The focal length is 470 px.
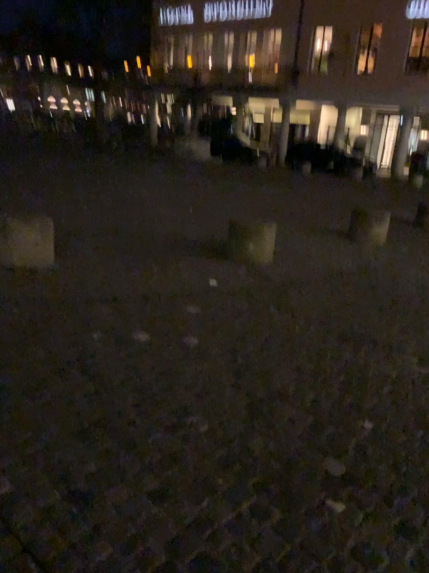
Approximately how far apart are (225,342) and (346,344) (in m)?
0.74

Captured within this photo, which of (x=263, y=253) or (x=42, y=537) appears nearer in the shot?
(x=42, y=537)

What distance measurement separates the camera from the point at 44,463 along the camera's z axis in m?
1.73

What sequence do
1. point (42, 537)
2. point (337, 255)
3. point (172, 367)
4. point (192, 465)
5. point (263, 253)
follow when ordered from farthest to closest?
point (337, 255), point (263, 253), point (172, 367), point (192, 465), point (42, 537)

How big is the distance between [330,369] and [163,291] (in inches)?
58.1

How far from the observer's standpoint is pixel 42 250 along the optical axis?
3992 millimetres

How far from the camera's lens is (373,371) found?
8.47ft

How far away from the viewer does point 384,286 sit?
13.4 feet

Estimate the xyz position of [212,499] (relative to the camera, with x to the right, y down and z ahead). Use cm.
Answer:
(0, 75, 163)

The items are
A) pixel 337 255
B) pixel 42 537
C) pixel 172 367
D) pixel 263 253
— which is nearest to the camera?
pixel 42 537

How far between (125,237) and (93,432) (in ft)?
10.2

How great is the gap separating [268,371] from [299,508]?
0.93 m

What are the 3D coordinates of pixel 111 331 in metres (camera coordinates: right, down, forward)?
(-0.61, 0.31, 2.84)

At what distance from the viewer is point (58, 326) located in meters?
2.84

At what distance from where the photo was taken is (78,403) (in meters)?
2.11

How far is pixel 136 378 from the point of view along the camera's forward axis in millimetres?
2348

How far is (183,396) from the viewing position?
2.22 metres

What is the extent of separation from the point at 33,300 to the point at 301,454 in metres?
2.11

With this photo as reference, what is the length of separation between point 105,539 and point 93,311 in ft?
5.97

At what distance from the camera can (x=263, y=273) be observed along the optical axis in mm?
4164

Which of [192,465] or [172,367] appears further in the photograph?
[172,367]

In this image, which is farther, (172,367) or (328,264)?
(328,264)

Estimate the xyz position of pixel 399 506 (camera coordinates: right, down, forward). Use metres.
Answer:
(0.64, 0.78, 1.64)
